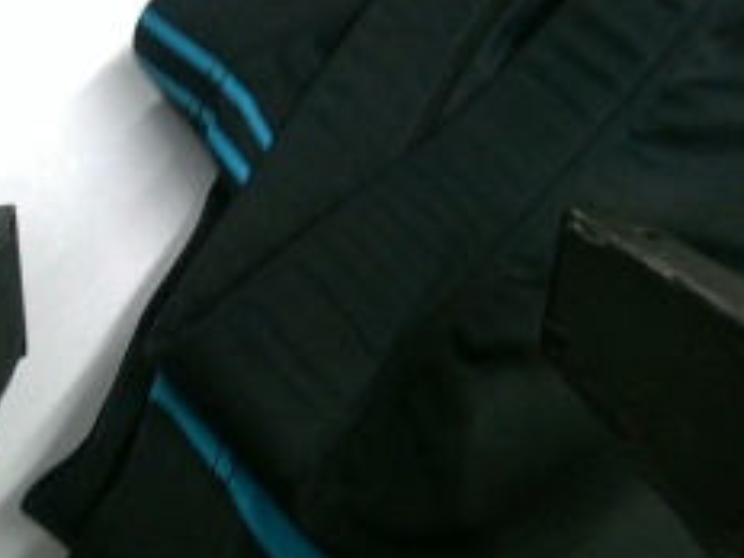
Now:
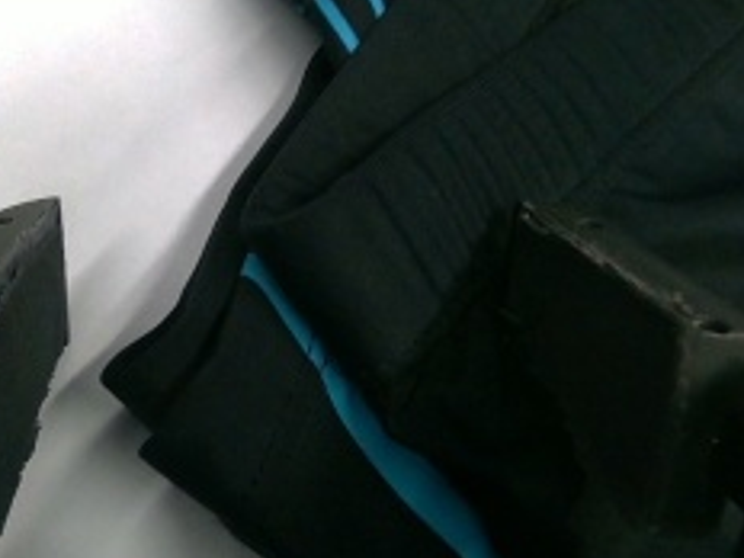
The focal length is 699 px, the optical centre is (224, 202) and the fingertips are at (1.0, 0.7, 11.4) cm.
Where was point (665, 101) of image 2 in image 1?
[537, 198]
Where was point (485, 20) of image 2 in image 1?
[366, 141]
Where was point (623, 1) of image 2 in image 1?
[492, 114]
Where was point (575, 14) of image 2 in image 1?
[450, 128]
